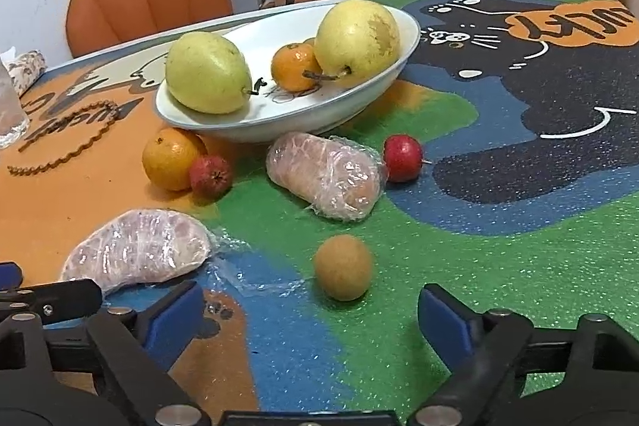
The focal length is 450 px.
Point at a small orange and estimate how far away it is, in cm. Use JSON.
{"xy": [294, 66], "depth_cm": 32.0}
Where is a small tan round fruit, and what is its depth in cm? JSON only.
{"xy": [343, 267], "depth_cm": 18.2}
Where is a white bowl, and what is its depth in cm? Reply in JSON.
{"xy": [381, 87], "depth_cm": 26.9}
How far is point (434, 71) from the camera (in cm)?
33.0
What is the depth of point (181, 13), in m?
1.13
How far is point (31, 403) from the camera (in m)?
0.05
